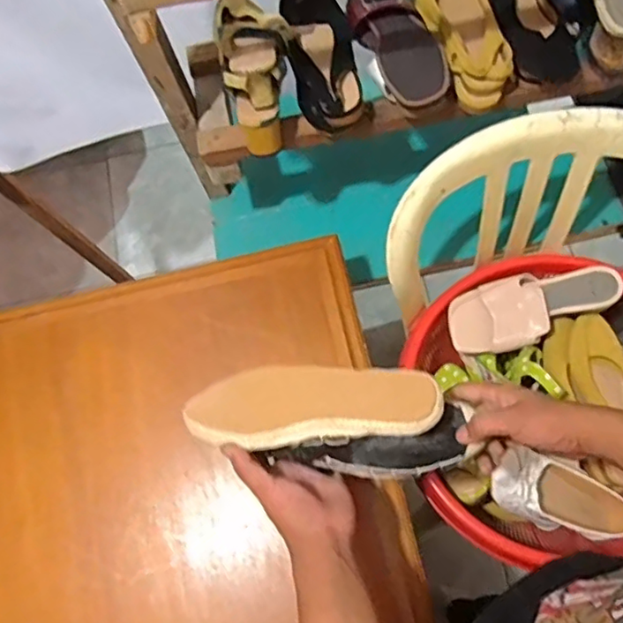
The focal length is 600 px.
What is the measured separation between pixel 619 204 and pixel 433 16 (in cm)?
41.5

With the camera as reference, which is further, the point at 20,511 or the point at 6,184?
the point at 6,184

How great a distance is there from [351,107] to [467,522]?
21.54 inches

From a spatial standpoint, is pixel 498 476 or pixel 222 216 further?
pixel 222 216

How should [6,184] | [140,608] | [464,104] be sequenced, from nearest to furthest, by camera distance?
[140,608] < [464,104] < [6,184]

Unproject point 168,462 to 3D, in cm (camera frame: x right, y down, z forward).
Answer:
(-17.2, 18.4, 73.1)

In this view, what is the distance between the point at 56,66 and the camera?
885mm

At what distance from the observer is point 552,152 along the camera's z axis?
741 millimetres

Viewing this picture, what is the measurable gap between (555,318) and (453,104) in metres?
0.325

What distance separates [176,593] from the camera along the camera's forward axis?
0.683 metres

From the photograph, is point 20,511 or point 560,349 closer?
point 20,511

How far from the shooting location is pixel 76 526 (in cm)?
71.2

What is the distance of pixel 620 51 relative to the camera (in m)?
0.766

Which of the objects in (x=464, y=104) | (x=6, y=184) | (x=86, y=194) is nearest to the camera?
(x=464, y=104)

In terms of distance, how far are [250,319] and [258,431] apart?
0.760ft

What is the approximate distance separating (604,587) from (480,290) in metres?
0.525

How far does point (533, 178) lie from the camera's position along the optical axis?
31.22 inches

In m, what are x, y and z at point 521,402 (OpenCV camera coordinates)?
(0.196, 0.085, 0.543)

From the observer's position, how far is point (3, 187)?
950mm

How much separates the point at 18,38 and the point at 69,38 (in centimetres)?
6.2

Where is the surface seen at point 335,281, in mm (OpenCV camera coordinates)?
(33, -39, 786)

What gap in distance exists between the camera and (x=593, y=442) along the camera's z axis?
0.511 metres

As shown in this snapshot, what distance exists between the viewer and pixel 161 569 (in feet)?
2.275
